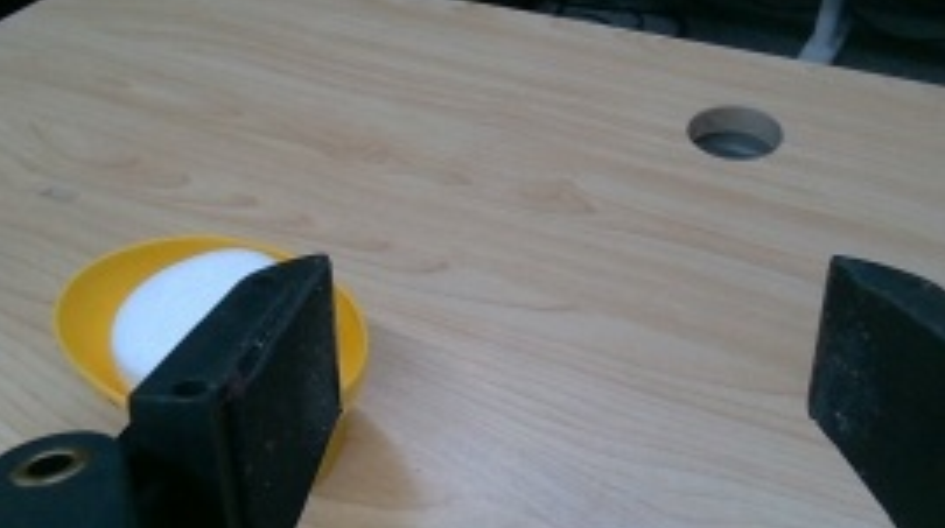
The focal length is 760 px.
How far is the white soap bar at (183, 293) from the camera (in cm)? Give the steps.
Real span ≈ 5.5 cm
Edge pixels: (112, 358), (234, 248)
Span in pixels = sqrt((234 - 112)^2 + (358 - 248)^2) = 164 px
Distance = focal length * real span / span in pixels = 760 * 5.5 / 164 = 25.5 cm
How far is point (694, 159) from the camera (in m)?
0.394
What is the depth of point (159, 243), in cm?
29.4
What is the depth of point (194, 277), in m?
0.269
